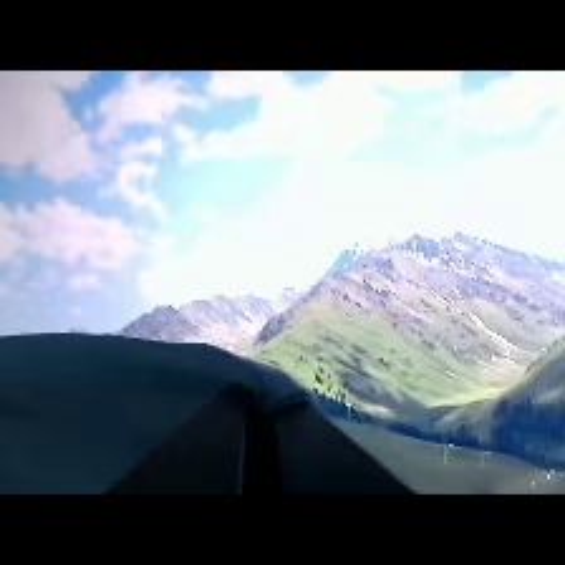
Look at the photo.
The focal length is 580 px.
<question>What's the camera depth reading for pixel x=177, y=447? (Unit: cm) Digits only.</question>
<answer>12</answer>
<question>How far away does pixel x=205, y=425 sit from the point where this was shot? (Unit: cm) Digits only.</question>
<answer>13</answer>
<question>Need to know if pixel x=215, y=407 is further from the camera than pixel x=205, y=455. Answer yes or no.</question>
<answer>yes</answer>
<question>Is pixel x=223, y=430 more than 10 cm from where the picture was taken? Answer yes or no.</question>
<answer>yes</answer>
<question>Where along the depth axis is pixel x=288, y=465, counting from the camera? (Unit: cm) Digits only.</question>
<answer>11</answer>
<question>Give me the depth of pixel x=306, y=430. (Unit: cm) Digits only.</question>
<answer>13</answer>
